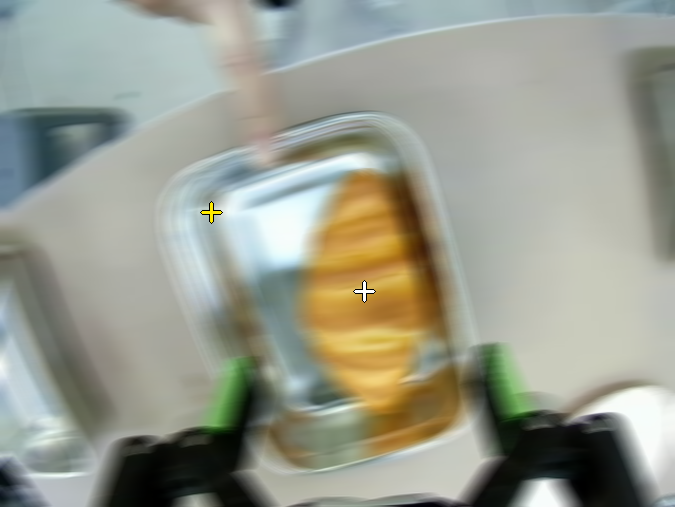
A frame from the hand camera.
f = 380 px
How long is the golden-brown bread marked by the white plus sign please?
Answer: Best guess, 4.6 in.
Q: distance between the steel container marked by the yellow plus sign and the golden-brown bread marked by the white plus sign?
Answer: ~3.9 in
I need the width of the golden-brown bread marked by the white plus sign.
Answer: Looks like 2.6 in.
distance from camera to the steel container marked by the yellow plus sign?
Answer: The steel container marked by the yellow plus sign sits about 8.4 in away.
